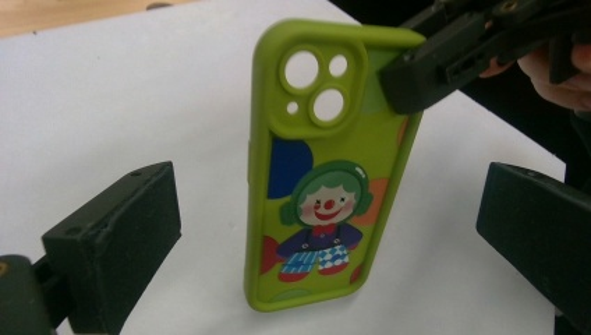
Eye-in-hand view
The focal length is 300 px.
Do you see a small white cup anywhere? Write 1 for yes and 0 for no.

0

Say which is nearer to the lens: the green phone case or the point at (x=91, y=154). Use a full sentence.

Of the green phone case and the point at (x=91, y=154), the shallower in depth is the green phone case.

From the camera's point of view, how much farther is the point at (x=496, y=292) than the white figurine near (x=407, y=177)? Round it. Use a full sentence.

There isn't a white figurine in this view.

